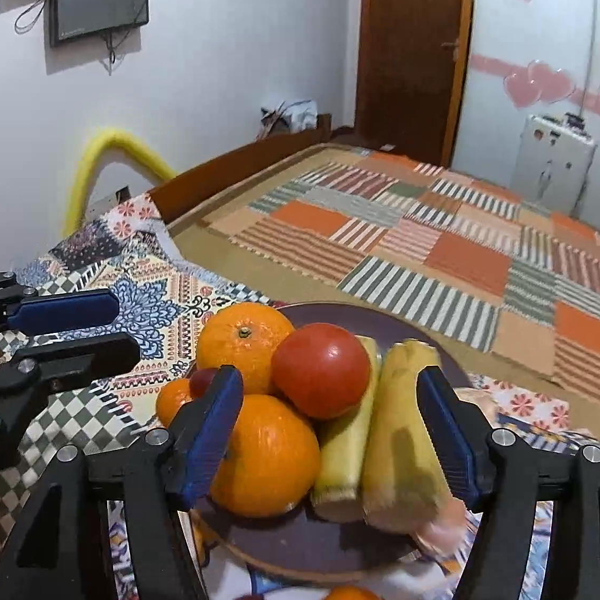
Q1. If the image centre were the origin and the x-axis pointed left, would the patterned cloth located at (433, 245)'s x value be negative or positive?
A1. Negative

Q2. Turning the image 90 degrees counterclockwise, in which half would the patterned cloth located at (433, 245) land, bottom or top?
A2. Top

